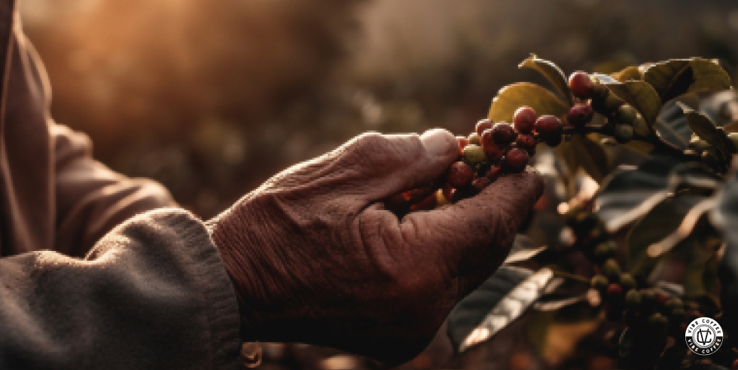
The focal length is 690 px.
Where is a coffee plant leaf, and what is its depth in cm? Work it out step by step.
Position in the image: (495, 305)
Endpoints: (450, 338), (547, 268)
Apparent size = √((547 − 450)² + (338 − 268)²) = 120 px
Real size ≈ 7.5 cm
Depth = focal length × real size ÷ apparent size = 690 × 7.5 ÷ 120 = 43.1 cm
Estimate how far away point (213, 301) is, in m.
0.36
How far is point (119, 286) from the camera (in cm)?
35.2
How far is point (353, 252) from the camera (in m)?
0.38
